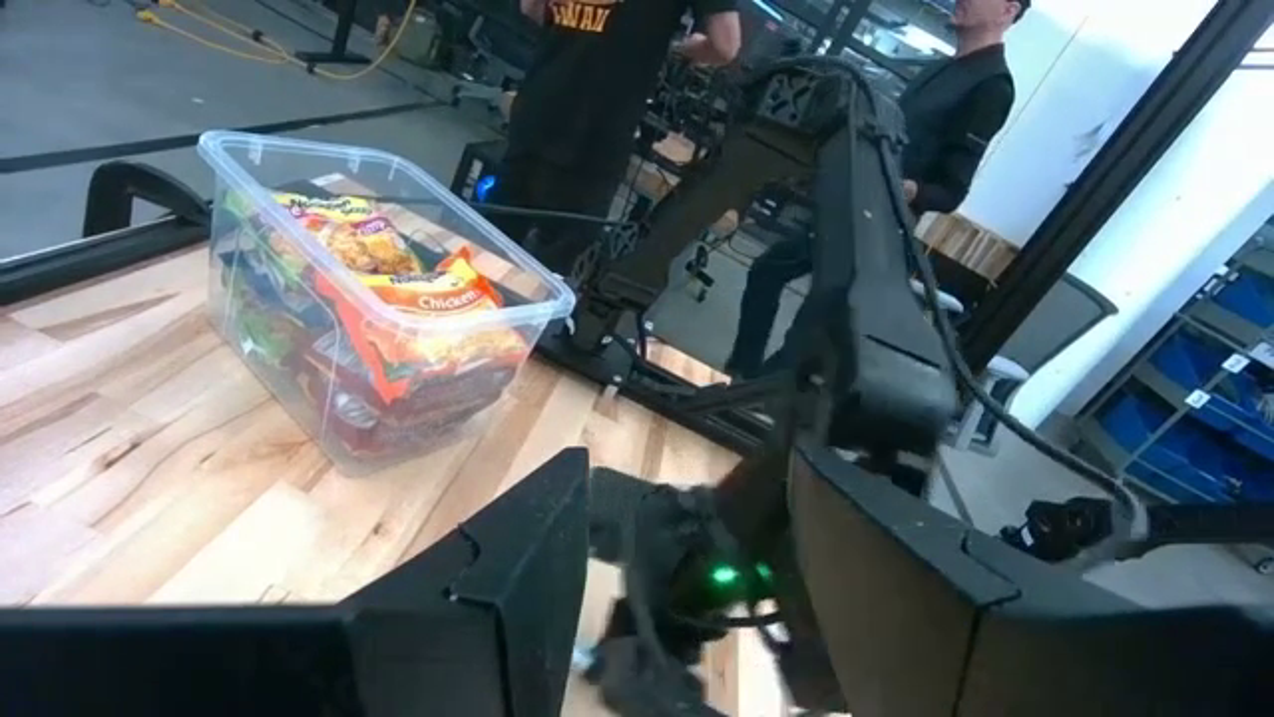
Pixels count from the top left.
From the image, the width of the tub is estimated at 262 mm.
